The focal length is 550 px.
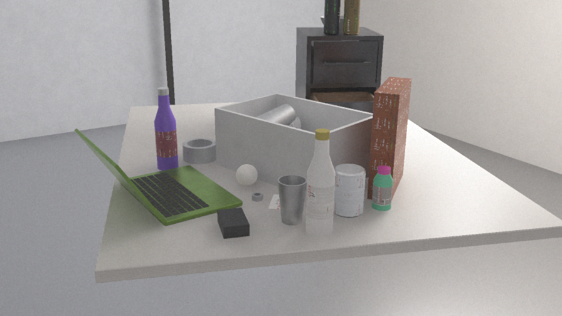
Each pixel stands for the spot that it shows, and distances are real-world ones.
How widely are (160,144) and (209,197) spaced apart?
272 millimetres

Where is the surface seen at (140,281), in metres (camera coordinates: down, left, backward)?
(0.530, 0.603, -2.349)

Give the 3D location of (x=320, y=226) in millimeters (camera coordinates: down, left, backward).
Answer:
(148, -85, -1183)

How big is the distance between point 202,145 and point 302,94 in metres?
0.448

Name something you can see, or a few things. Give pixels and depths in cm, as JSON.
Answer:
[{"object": "ball", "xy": [246, 175], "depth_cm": 142.2}, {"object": "cup", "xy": [291, 198], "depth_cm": 120.9}, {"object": "box", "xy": [233, 223], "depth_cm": 118.2}, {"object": "bottle", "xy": [382, 189], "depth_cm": 129.6}]

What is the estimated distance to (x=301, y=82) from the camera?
6.385 feet

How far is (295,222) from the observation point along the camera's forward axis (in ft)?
4.058

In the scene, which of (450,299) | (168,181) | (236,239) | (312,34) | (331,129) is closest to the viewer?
(236,239)

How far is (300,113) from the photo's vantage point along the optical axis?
1.668 meters

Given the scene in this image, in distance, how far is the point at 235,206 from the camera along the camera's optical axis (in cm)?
132.3

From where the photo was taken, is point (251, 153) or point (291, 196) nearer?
point (291, 196)

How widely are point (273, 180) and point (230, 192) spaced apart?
12.2 centimetres

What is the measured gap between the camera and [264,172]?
1.472 meters

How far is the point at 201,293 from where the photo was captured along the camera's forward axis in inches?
89.35

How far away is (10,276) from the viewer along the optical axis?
7.800ft

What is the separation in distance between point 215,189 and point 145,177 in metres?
0.208

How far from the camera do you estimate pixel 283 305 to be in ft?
7.219

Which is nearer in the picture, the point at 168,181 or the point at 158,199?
the point at 158,199
